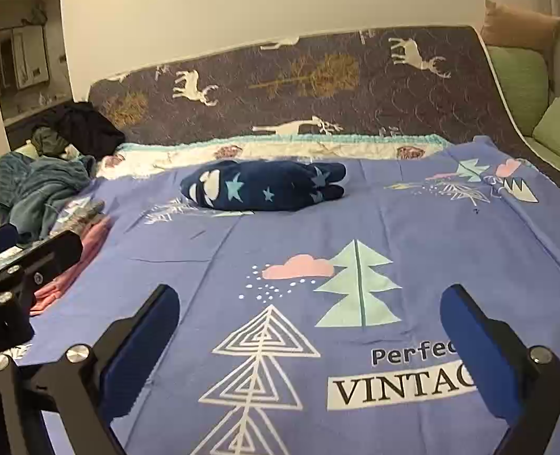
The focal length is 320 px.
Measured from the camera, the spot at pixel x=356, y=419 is 8.8 inches away.
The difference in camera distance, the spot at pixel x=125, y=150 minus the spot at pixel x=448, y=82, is 7.4 inches.
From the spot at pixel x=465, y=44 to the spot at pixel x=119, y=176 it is 57.9 inches.
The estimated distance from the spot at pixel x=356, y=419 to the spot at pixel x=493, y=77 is 51.9 inches.
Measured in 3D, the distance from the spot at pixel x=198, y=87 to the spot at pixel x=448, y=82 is 41.4 inches.
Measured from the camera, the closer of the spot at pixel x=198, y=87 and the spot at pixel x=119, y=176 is the spot at pixel x=119, y=176.
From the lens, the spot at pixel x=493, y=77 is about 38.4 inches away.
